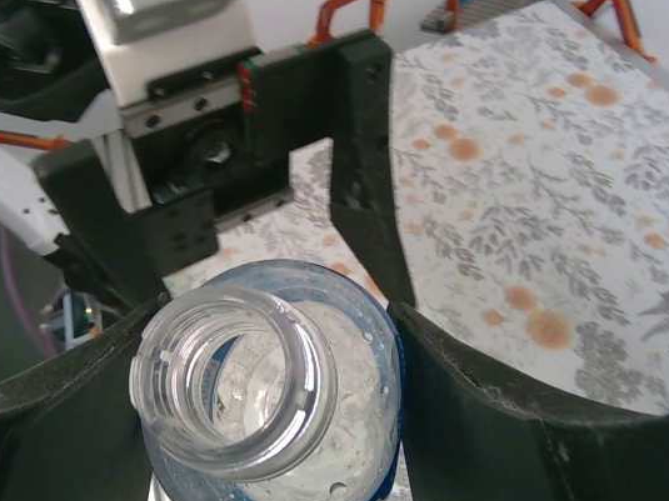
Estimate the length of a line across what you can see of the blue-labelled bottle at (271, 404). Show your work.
Physical size ≈ 5.6 cm
Edge pixels: (134, 404), (400, 404)
Apparent size = 400 − 134 = 266 px
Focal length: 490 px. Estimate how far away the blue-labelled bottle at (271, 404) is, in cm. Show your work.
Depth = focal length × physical size / apparent size = 490 × 5.6 / 266 = 10.3 cm
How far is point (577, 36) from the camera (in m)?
0.728
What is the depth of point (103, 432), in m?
0.090
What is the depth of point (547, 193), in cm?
58.8
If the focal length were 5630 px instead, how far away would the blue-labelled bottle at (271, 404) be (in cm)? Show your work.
Depth = focal length × physical size / apparent size = 5630 × 5.6 / 266 = 118.5 cm
